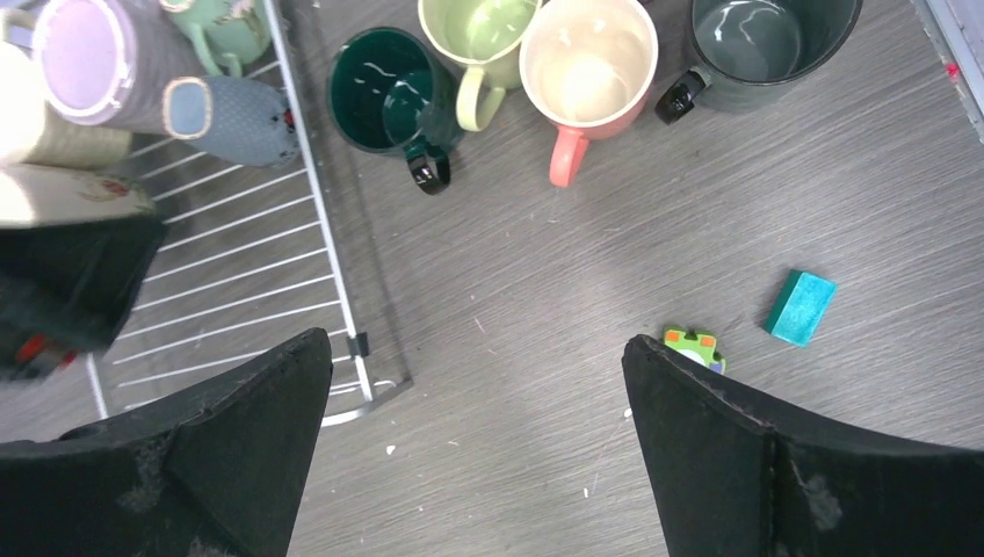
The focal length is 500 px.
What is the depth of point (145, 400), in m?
0.560
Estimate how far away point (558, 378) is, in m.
0.429
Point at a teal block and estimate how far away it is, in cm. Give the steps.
Pixel: (804, 298)
Edge pixels: (783, 339), (816, 276)
Apparent span = √((816 - 783)² + (339 - 276)²) = 71 px
Real span ≈ 4.9 cm
Distance = focal length · real span / apparent span = 500 · 4.9 / 71 = 34.5 cm
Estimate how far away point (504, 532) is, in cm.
45.6
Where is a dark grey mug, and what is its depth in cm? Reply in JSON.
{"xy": [764, 41], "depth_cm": 35.8}
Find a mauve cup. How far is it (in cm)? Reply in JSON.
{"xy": [110, 46], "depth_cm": 36.6}
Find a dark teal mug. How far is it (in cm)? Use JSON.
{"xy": [391, 84], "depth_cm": 41.9}
